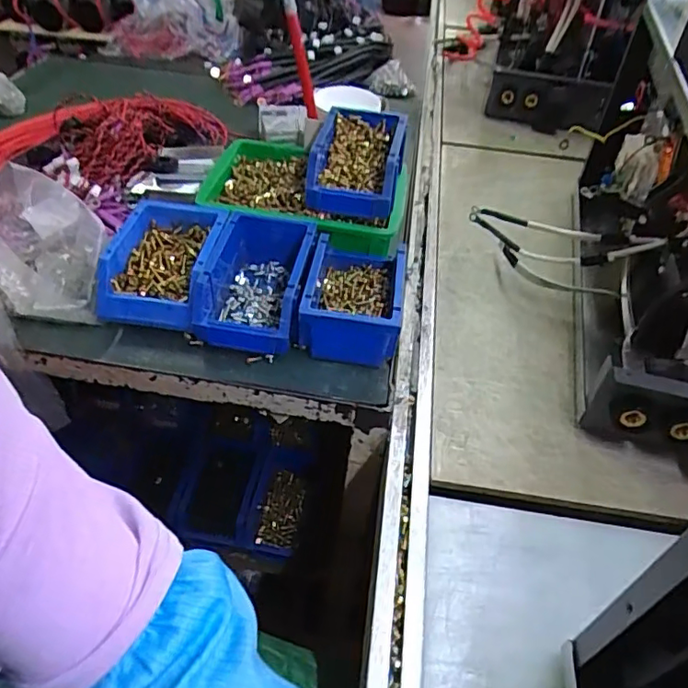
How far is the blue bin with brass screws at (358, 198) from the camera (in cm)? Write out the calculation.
Edges: (355, 110), (356, 219)
Real size: about 13.6 cm
Size in pixels = sqrt((356 - 355)^2 + (219 - 110)^2) = 109 px
Focal length: about 550 px
Distance = focal length * real size / size in pixels = 550 * 13.6 / 109 = 68.6 cm
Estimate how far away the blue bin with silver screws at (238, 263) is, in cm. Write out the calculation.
Edges: (265, 216), (233, 350)
Real size: about 15.4 cm
Size in pixels = sqrt((265 - 233)^2 + (350 - 216)^2) = 138 px
Distance = focal length * real size / size in pixels = 550 * 15.4 / 138 = 61.4 cm
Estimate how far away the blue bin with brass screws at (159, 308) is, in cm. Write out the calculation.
Edges: (175, 202), (134, 325)
Real size: about 14.7 cm
Size in pixels = sqrt((175 - 134)^2 + (325 - 202)^2) = 130 px
Distance = focal length * real size / size in pixels = 550 * 14.7 / 130 = 62.2 cm
